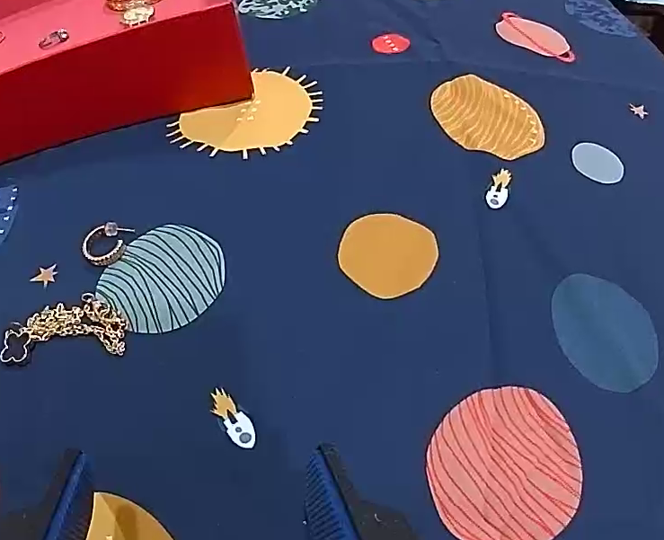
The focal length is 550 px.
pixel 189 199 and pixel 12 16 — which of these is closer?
pixel 189 199

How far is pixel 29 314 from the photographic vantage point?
0.613ft

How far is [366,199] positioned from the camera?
0.207 m

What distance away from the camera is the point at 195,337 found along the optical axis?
175 millimetres

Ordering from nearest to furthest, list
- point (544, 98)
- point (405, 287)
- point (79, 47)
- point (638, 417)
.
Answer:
point (638, 417) → point (405, 287) → point (79, 47) → point (544, 98)

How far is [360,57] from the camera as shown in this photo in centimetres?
26.9

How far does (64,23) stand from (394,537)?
40.2 centimetres

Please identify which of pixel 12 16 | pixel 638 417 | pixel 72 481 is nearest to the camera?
pixel 72 481

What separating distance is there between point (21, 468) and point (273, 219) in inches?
4.90

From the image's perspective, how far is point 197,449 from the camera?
0.152 metres

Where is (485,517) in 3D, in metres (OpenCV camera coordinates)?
(0.044, 0.064, 0.136)

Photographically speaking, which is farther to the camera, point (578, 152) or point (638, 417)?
point (578, 152)

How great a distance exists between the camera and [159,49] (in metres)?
0.221

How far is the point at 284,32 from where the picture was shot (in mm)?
292

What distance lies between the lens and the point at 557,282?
18.0 cm

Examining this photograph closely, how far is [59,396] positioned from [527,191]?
0.609ft

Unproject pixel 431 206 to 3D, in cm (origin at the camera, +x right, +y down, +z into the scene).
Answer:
(3.7, -2.4, 20.4)

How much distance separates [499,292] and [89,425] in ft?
0.456

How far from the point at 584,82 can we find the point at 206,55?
0.608ft

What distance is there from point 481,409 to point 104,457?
4.45 inches

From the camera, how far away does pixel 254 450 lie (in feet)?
0.496

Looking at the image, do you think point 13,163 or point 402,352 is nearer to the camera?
point 402,352

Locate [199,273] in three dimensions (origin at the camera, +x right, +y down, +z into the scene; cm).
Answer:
(-4.6, 0.1, 19.2)
